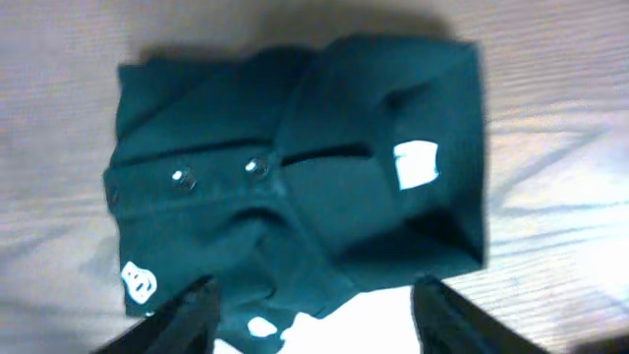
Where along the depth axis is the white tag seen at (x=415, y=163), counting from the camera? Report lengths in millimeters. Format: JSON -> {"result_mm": 217}
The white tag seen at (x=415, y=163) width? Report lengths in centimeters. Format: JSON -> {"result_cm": 2.7}
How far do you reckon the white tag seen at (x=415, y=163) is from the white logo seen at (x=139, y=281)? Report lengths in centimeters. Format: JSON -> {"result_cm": 19.0}
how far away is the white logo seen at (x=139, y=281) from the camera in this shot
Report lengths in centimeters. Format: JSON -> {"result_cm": 19.0}
